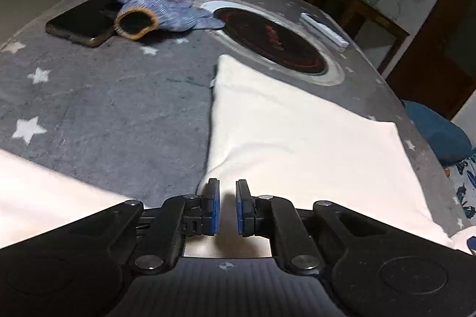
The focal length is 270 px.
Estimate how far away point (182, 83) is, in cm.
26.1
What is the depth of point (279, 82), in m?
0.32
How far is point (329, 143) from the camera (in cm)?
27.1
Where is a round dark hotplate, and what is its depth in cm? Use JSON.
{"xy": [270, 40], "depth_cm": 46.7}
